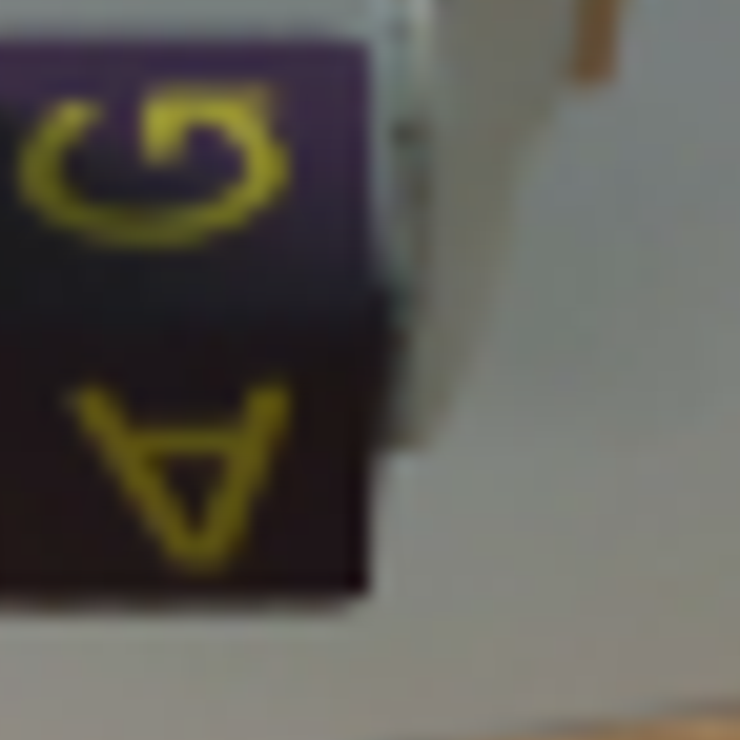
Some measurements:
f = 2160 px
Quick check: how far is pixel [585, 483] from pixel [606, 647]?
A) 2.4 centimetres
B) 11.9 centimetres
C) 7.0 centimetres
D) 4.1 centimetres
D) 4.1 centimetres
Could you estimate how far pixel [606, 647] is from the camera?
A) 42.8 centimetres
B) 30.3 centimetres
A) 42.8 centimetres
Along the viewing direction, how far away is pixel [585, 483]?
A) 65.3 centimetres
B) 40.4 centimetres
B) 40.4 centimetres
Is pixel [647, 668] nearer than 63 centimetres to the camera or not?
A) Yes
B) No
A) Yes
Tell me the distance from the viewpoint to pixel [195, 647].
A) 190.6 centimetres
B) 407.3 centimetres
C) 41.7 centimetres
D) 89.2 centimetres
C) 41.7 centimetres
Please determine how far apart pixel [524, 524] and pixel [565, 524] are. Report lengths in centimetres.
0.8 centimetres.
Could you tell me how far apart pixel [647, 668] and pixel [195, 647] really are?
A) 5.1 centimetres
B) 9.0 centimetres
C) 15.9 centimetres
D) 28.0 centimetres
B) 9.0 centimetres
